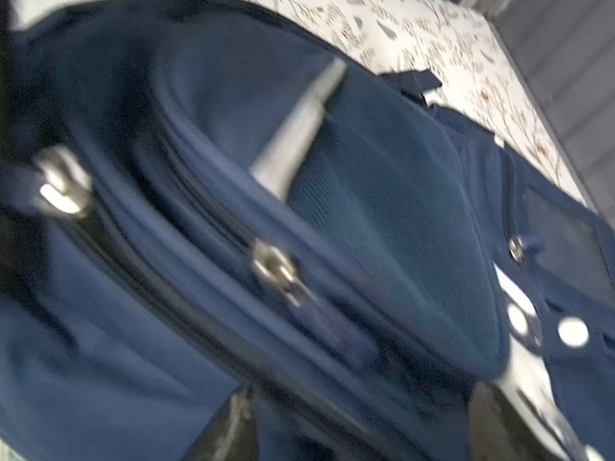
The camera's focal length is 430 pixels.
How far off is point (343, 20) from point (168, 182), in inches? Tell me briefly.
I get 15.6 inches.

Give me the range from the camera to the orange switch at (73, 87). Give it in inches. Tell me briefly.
This photo doesn't show any orange switch.

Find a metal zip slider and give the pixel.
(62, 188)

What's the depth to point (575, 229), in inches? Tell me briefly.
It's roughly 13.9 inches from the lens.

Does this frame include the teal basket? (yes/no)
No.

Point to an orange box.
I can't answer that: there isn't an orange box in the photo.

